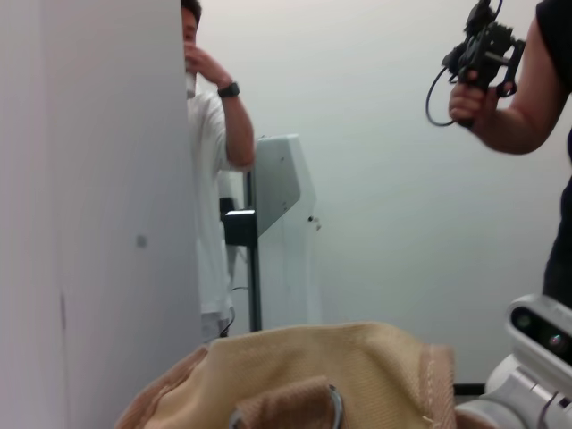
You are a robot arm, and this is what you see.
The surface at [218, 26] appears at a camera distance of 2532 mm.
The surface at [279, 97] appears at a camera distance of 2541 mm.
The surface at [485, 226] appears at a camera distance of 2514 mm.
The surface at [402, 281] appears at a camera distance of 2592 mm.
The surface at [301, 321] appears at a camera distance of 2107 mm.
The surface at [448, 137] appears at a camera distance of 2478 mm.
